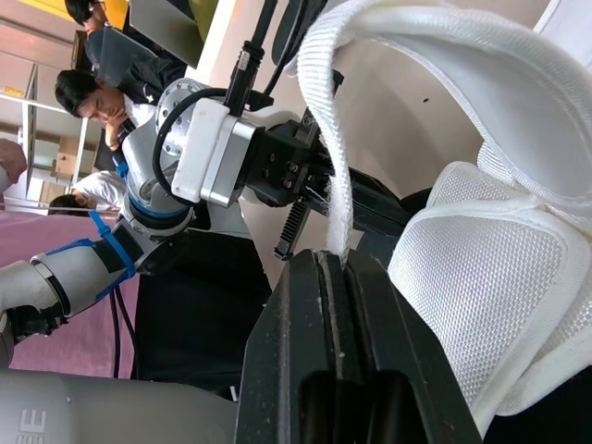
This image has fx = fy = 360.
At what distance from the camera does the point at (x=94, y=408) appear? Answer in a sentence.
From the lens, the point at (x=94, y=408) is about 0.250 m away.
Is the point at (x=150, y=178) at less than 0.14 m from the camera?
no
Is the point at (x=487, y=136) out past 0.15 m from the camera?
no
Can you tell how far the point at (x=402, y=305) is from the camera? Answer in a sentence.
From the viewpoint of this photo, the point at (x=402, y=305) is 0.069 m away.
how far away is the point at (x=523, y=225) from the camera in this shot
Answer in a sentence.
Along the camera's viewing axis, the point at (x=523, y=225) is 0.125 m out.
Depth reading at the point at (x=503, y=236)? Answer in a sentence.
The z-distance from the camera to the point at (x=503, y=236) is 0.129 m.
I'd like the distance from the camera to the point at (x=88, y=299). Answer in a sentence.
The image puts the point at (x=88, y=299) at a depth of 0.323 m.
